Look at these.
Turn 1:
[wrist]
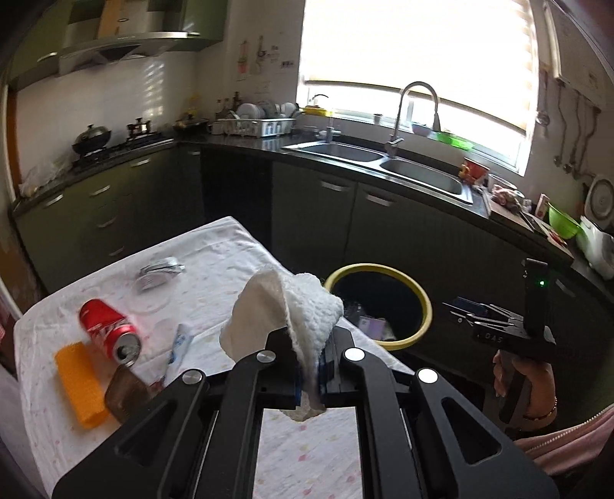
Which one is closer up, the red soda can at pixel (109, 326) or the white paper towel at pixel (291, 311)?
the white paper towel
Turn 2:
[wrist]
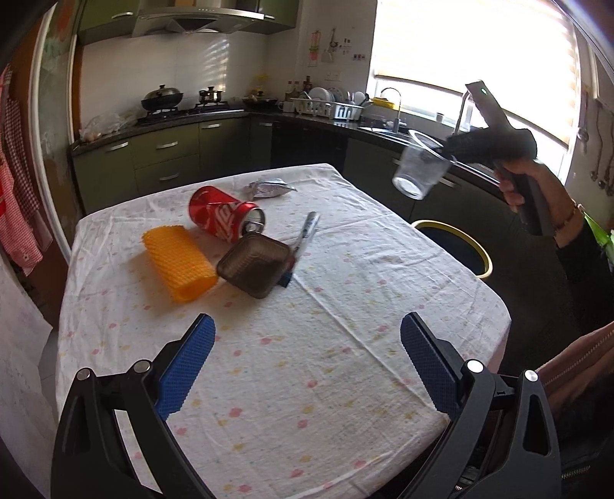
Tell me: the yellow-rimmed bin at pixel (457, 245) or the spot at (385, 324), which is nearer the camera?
the spot at (385, 324)
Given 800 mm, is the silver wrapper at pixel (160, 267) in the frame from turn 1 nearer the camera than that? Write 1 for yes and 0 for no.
1
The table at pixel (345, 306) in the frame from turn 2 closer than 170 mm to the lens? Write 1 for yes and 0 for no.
0
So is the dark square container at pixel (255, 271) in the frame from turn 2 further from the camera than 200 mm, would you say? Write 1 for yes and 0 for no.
1
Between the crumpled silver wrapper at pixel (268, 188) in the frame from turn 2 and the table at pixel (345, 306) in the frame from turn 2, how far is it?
290 mm
